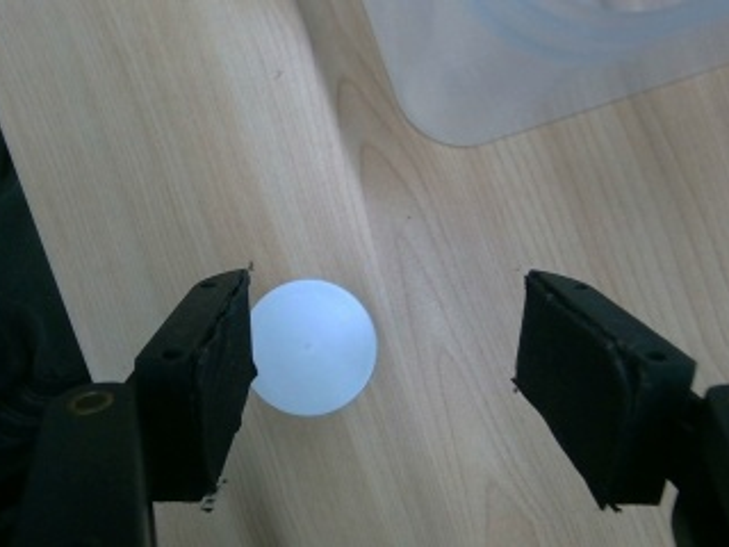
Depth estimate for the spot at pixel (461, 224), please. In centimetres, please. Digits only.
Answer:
20.5
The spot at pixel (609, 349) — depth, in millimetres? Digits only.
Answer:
74
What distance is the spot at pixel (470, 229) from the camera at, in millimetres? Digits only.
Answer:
206
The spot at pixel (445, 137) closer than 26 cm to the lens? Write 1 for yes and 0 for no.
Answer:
1
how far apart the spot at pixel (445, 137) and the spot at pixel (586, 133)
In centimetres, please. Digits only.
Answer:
6.1
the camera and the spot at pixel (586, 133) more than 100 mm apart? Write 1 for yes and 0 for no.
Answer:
1
